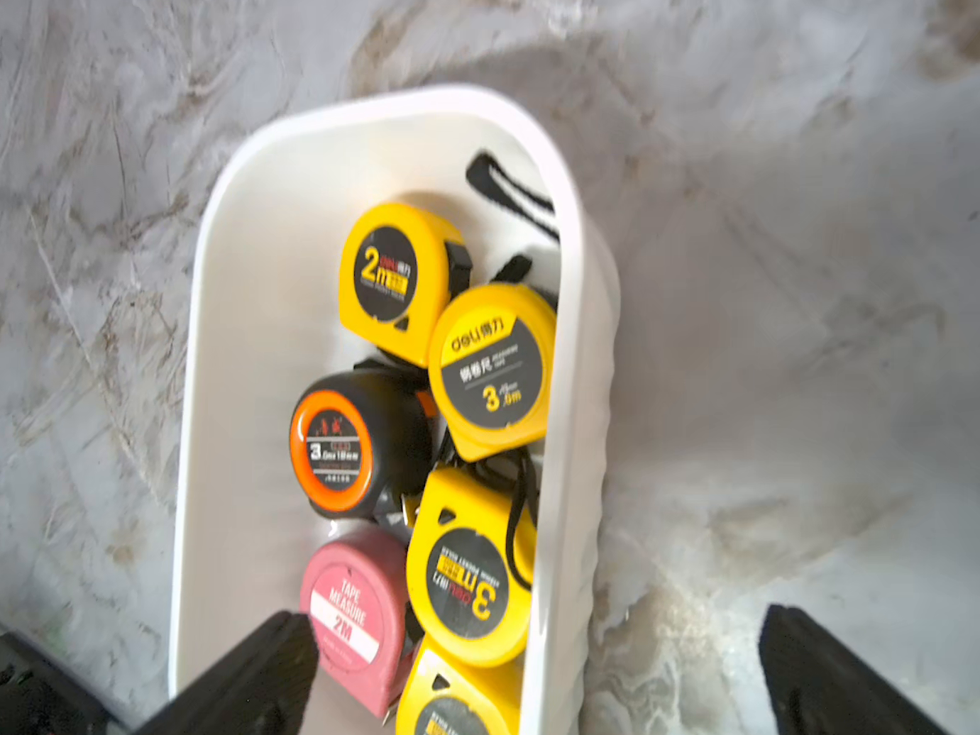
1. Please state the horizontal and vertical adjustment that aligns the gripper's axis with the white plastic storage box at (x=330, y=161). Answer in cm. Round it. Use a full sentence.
The alignment correction needed for the white plastic storage box at (x=330, y=161) in the tool frame is 8 cm left and 7 cm up.
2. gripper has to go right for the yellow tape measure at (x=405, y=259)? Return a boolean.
false
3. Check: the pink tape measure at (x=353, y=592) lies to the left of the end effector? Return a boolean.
true
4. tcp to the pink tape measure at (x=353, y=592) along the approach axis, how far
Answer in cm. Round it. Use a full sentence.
Along where the gripper points, the separation between its tips and the pink tape measure at (x=353, y=592) is 8 cm.
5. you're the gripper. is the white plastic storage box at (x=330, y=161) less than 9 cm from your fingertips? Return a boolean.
false
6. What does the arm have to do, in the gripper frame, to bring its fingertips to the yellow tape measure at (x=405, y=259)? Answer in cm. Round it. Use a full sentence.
Measured from the fingertips in the tool frame, the yellow tape measure at (x=405, y=259) lies 5 cm left, 4 cm up and 12 cm forward.
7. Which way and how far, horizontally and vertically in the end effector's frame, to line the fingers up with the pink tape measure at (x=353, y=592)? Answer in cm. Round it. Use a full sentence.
To center the pink tape measure at (x=353, y=592) on the tool axis, the gripper moves 8 cm left and 8 cm down.
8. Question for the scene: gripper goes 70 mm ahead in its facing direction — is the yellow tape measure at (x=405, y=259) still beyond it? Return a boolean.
true
